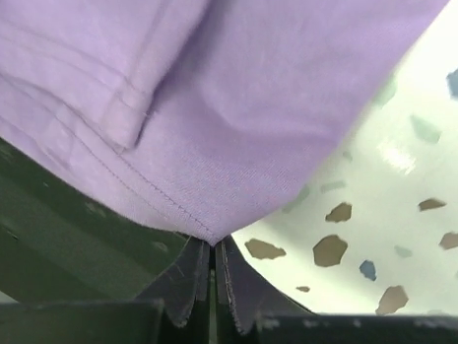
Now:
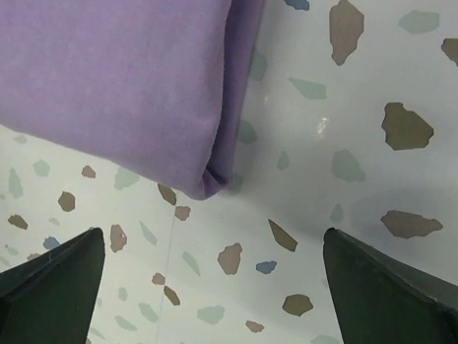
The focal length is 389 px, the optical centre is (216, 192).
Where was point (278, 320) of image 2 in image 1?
out of view
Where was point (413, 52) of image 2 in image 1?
out of view
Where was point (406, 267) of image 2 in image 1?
on the gripper
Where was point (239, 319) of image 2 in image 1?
out of view
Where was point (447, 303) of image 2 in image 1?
on the gripper
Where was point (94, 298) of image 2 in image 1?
on the gripper
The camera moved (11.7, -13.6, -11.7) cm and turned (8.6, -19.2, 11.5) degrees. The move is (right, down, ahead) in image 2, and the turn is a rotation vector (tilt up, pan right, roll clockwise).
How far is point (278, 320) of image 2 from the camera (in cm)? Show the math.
Match in image 1: out of view, so can't triangulate
Depth by eye ~ 19.8 cm
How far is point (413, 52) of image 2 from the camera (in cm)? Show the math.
Match in image 1: out of view, so can't triangulate
Depth by eye ~ 12.8 cm
